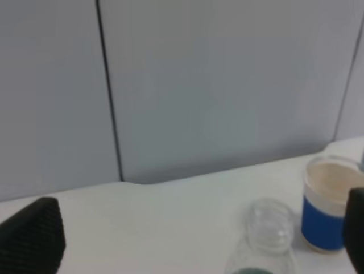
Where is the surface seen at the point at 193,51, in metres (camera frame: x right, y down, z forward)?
(0.012, -0.121, 0.486)

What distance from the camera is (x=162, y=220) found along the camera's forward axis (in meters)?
0.43

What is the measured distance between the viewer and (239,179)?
1.743 feet

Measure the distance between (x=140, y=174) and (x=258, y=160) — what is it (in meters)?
0.21

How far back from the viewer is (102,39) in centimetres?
43.2

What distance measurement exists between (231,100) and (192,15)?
0.494 feet

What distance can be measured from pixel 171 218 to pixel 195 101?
0.18 metres

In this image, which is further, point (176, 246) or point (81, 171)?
point (81, 171)

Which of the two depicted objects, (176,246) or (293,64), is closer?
(176,246)

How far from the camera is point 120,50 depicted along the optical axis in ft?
1.49

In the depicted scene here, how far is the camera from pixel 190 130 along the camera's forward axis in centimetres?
55.0

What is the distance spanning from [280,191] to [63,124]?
0.33m

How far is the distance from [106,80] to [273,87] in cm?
26.1

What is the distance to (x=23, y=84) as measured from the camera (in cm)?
44.6

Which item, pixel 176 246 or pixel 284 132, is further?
pixel 284 132

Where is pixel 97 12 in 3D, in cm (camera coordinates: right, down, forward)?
(-10.3, -14.6, 40.5)

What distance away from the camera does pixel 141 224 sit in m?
0.42

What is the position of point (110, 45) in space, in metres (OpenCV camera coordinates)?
(-0.096, -0.118, 0.441)

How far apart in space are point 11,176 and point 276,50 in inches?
16.57

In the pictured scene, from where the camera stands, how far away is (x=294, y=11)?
492 millimetres

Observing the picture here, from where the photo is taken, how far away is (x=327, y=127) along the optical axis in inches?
25.20
